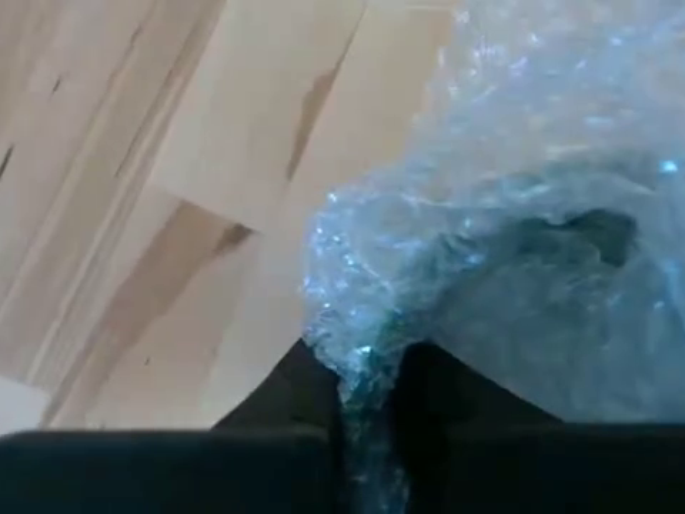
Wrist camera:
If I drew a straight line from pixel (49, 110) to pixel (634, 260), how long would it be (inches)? 7.2
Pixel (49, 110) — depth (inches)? 5.3
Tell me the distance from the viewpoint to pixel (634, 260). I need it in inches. 5.7
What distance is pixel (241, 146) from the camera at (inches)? 6.0
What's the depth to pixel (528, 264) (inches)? 5.5
